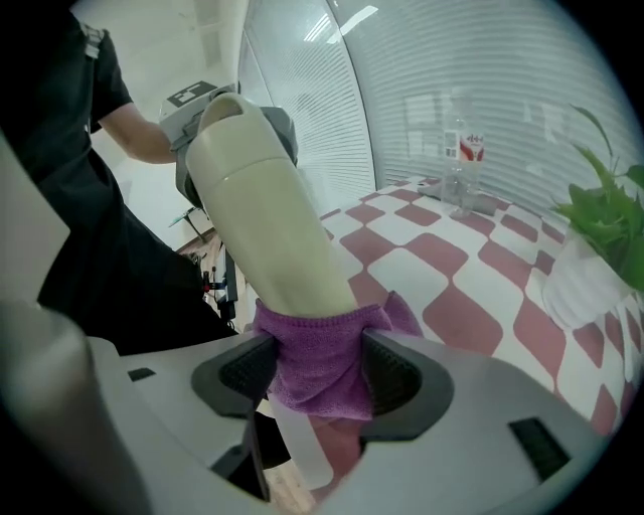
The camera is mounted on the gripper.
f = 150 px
Operator: Where along the depth axis is the point at (392, 283), counting from the camera? In mm, please.
Robot: 181 millimetres.
Operator: Nearer to camera: the point at (311, 174), or the tall plastic drink container at (264, 216)?
Robot: That would be the tall plastic drink container at (264, 216).
Operator: The point at (258, 268) or the point at (397, 285), farther from camera?
Robot: The point at (397, 285).
Operator: How far does the camera sit from the fuzzy purple cloth at (324, 367)? In mm, please.
Robot: It's about 96 millimetres away.
Operator: checking depth order, the point at (329, 298) or the point at (364, 299) nearer the camera?
Robot: The point at (329, 298) sits closer.
Operator: Quick one: depth of the point at (248, 347)? In mm, please.
Robot: That's 72 millimetres.
